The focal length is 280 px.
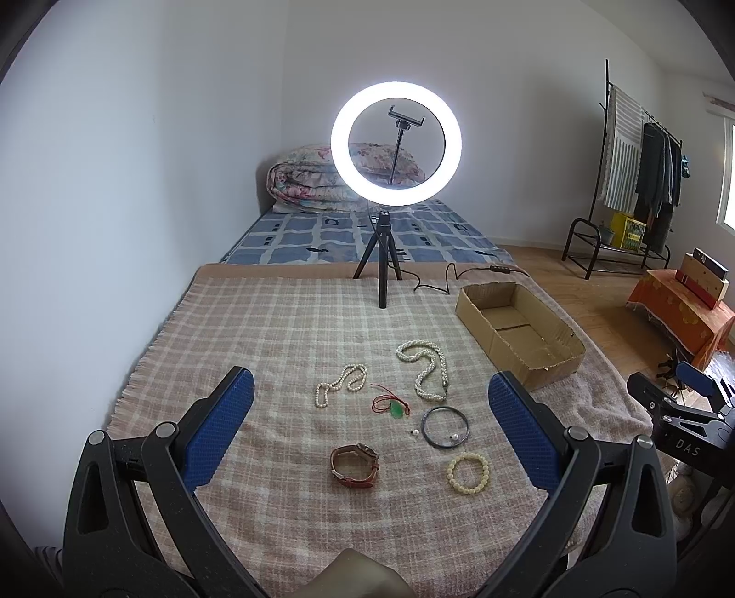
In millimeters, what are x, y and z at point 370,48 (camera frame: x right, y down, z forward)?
(14, -1491, 1278)

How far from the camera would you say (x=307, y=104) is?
1440 mm

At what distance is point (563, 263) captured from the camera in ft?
5.891

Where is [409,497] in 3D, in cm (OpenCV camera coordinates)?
(4.9, 24.3, 26.4)

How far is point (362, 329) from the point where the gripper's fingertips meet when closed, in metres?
0.415

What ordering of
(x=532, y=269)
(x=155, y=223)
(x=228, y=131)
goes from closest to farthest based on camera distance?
1. (x=155, y=223)
2. (x=228, y=131)
3. (x=532, y=269)

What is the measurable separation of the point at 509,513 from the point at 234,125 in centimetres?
122.6

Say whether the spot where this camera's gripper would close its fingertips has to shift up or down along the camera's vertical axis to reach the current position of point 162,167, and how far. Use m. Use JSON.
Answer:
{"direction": "up", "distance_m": 0.302}

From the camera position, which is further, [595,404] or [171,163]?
[171,163]

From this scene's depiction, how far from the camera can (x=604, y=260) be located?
1920mm

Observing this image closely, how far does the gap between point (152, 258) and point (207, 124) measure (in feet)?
1.433

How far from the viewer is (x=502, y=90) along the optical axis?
1.413 meters

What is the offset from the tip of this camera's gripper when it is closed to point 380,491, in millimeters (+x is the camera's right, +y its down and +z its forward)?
(15, 203, 142)

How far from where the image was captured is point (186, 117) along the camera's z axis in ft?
1.636

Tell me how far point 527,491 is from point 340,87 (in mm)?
1927

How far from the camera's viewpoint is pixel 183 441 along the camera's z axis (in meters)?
0.060

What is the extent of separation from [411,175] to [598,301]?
54.36 inches

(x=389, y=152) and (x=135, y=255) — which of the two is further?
(x=389, y=152)

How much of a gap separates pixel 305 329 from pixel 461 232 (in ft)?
3.004

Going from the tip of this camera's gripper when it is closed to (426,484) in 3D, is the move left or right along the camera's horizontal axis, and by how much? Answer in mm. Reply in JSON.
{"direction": "right", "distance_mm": 71}

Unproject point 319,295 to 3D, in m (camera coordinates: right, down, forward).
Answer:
(-0.111, 0.011, 0.637)

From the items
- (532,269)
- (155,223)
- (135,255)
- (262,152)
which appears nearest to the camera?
(135,255)

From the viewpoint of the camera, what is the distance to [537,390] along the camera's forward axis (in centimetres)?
40.4

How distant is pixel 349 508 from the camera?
0.823ft

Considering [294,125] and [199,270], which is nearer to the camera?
[199,270]

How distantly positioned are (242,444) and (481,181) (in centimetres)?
199.3

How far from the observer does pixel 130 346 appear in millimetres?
382
